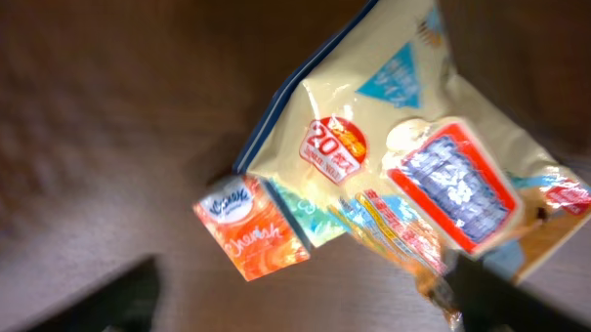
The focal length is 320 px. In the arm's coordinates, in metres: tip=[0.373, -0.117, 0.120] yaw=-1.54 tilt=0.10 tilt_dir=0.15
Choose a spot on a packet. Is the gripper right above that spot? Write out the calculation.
Packet: pixel (239, 211)
Spot straight below the gripper: (310, 140)
Gap right in the picture ≈ -0.045 m
Gap up in the picture ≈ -0.041 m
Picture right, in the arm's axes = (cos(yaw), sin(yaw)) = (cos(-1.54), sin(-1.54)) = (0.031, -1.000)
Picture up, in the arm's axes = (-sin(yaw), cos(yaw)) = (1.000, 0.031)
Move = gap right · picture right + gap up · picture up = -0.045 · (0.031, -1.000) + (-0.041) · (1.000, 0.031) = (-0.042, 0.044) m
Goal = tip + move = (0.373, -0.117) + (-0.042, 0.044) = (0.331, -0.073) m
Distance to move = √((-0.042)² + 0.044²) = 0.061 m
Lined up (within 0.02 m)? 0.061 ≥ 0.02, so no
